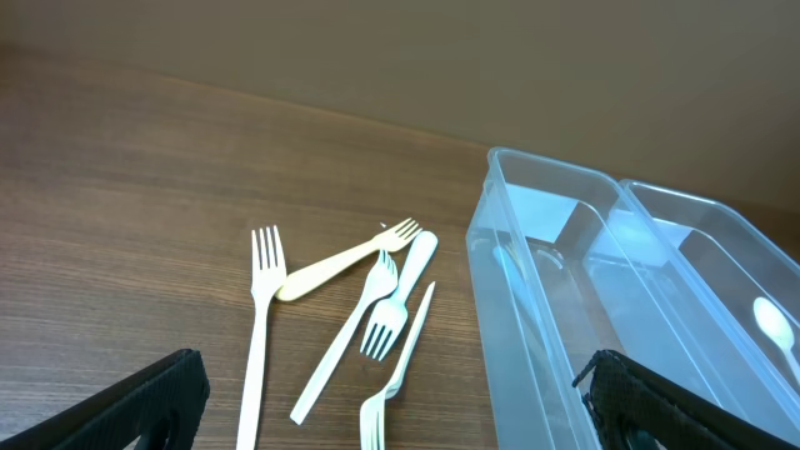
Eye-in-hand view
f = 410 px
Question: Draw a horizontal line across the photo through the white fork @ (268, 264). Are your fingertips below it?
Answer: Yes.

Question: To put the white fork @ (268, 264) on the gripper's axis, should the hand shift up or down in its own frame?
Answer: Down.

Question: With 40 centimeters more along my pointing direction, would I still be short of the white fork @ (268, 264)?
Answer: No.

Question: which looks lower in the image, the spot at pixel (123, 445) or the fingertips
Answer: The spot at pixel (123, 445).

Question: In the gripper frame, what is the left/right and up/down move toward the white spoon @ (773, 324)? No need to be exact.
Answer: Right by 34 centimeters, down by 17 centimeters.

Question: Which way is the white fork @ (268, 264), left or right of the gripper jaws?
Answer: Left.

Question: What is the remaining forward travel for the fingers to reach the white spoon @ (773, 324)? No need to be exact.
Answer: 22 centimeters.

